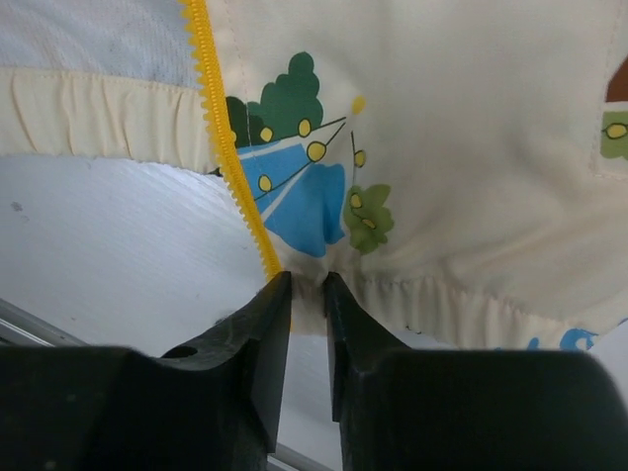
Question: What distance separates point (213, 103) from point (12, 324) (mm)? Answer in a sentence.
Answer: Measured point to point, point (213, 103) and point (12, 324) are 135 millimetres apart.

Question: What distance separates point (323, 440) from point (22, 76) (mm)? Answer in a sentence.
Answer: Measured point to point, point (323, 440) and point (22, 76) are 184 millimetres apart.

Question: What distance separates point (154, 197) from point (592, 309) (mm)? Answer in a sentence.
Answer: Measured point to point, point (154, 197) and point (592, 309) are 156 millimetres apart.

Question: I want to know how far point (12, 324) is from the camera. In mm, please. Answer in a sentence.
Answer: The depth at point (12, 324) is 166 millimetres.

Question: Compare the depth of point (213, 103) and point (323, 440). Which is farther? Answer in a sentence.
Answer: As for point (213, 103) and point (323, 440), the farther away is point (323, 440).

